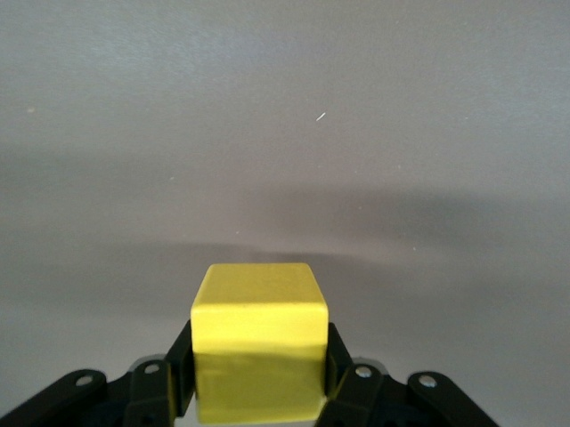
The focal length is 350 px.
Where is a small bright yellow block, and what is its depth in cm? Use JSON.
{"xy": [260, 315], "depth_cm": 12.7}
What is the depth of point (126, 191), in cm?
20.8
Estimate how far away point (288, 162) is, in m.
0.20
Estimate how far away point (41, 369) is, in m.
0.24
